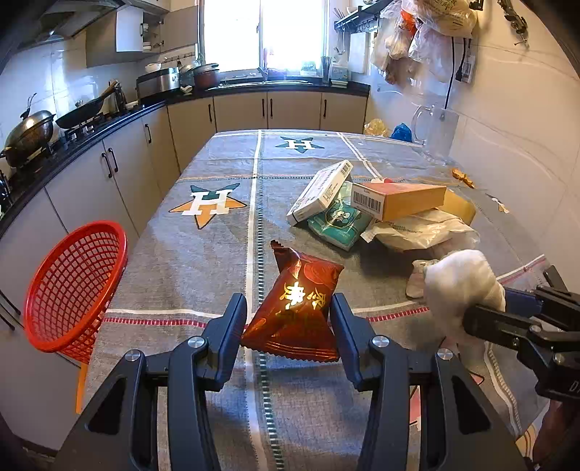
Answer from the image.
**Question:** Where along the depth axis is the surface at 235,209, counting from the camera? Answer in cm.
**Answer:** 26.7 centimeters.

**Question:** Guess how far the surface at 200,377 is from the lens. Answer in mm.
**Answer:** 63 millimeters.

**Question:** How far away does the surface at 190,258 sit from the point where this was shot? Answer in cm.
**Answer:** 20.5 centimeters.

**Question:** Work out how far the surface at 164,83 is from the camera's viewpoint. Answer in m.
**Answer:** 1.071 meters.

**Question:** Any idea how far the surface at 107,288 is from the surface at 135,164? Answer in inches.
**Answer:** 44.9 inches.

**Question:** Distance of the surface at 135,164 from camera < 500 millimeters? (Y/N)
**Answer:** N.

